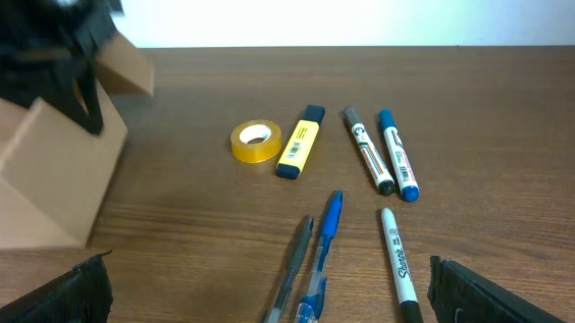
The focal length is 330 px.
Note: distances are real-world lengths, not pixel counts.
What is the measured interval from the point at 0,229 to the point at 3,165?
0.273 ft

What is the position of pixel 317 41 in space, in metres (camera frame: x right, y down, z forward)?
(0.053, -0.216, 0.590)

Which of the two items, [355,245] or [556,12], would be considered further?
[556,12]

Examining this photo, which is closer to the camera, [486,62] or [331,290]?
[331,290]

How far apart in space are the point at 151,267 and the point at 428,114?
36.0 centimetres

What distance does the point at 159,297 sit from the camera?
0.805 ft

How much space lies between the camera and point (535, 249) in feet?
0.902

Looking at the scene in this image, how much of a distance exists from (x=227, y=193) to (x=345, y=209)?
113 mm

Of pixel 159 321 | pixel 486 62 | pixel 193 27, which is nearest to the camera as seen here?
pixel 159 321

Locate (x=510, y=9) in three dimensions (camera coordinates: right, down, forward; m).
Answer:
(0.360, -0.246, 0.541)

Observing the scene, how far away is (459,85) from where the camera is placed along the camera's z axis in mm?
478

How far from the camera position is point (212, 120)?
419mm

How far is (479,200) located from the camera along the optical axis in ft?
1.032

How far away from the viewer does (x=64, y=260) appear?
26.8 cm

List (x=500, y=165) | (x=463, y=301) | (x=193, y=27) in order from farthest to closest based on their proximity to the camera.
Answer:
(x=193, y=27), (x=500, y=165), (x=463, y=301)

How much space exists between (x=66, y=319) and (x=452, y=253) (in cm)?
27.3

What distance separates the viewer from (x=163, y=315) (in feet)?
0.771

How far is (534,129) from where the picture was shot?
1.297ft

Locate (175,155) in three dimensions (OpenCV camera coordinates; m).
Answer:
(-0.127, -0.007, 0.369)

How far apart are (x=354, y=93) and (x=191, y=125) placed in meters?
0.227

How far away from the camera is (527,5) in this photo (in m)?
0.537

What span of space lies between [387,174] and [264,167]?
4.90 inches

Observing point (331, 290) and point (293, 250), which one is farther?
point (293, 250)
